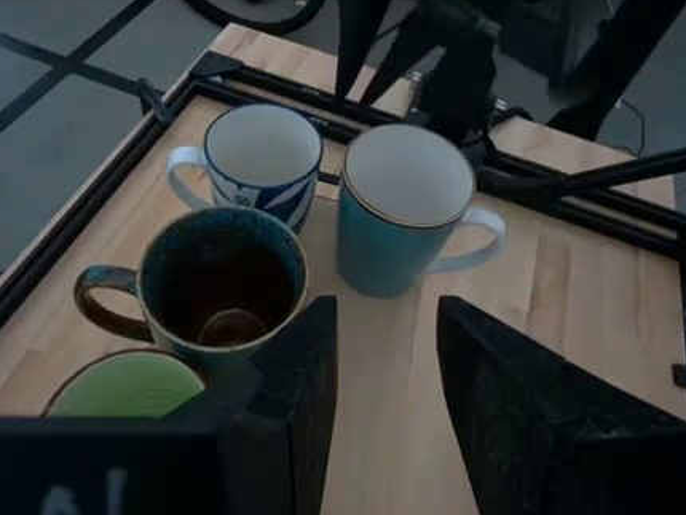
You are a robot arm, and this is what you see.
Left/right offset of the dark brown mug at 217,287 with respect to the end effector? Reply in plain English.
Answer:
The sideways correction needed to align the end effector with the dark brown mug at 217,287 is 10 cm to the left.
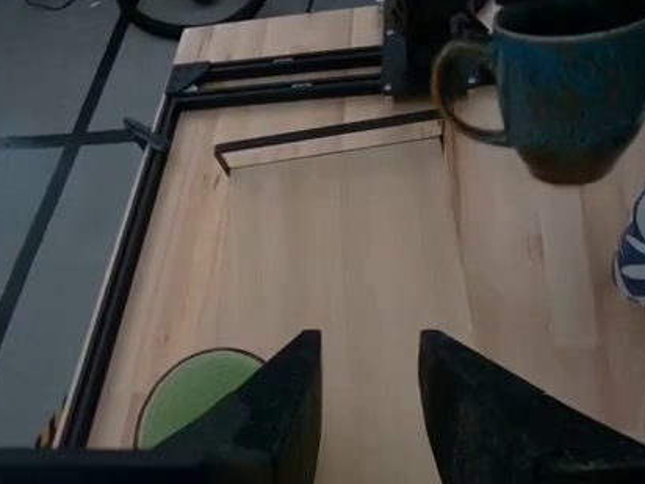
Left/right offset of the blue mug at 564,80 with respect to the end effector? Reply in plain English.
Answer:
The sideways correction needed to align the end effector with the blue mug at 564,80 is 12 cm to the right.
